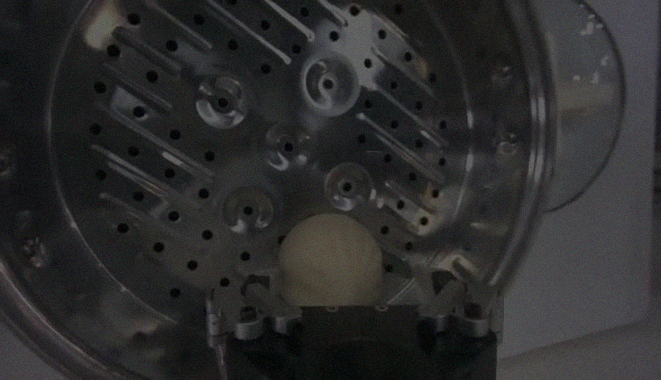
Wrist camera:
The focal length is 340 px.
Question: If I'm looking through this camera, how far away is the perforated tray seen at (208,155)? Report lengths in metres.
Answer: It's about 0.22m away.

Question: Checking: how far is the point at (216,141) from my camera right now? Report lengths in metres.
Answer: Depth: 0.22m.

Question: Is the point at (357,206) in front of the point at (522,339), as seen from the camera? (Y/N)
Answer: Y

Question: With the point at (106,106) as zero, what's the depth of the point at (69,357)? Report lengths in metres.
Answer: That's about -0.06m.

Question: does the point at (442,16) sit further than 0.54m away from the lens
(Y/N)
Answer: N

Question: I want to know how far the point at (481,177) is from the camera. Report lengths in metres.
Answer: 0.25m.

